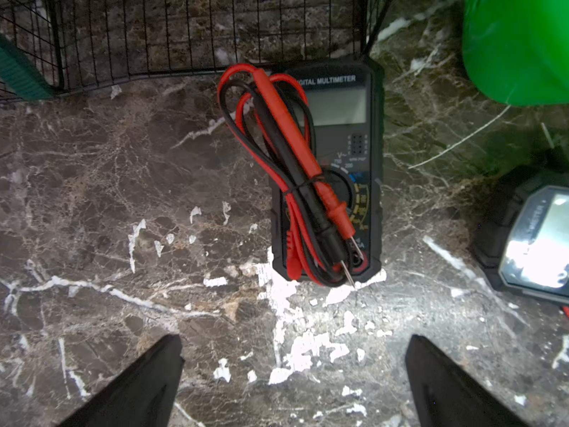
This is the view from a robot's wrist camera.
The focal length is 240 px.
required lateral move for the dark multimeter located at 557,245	right
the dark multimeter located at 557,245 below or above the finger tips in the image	above
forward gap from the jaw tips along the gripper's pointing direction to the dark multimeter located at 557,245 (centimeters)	3.6
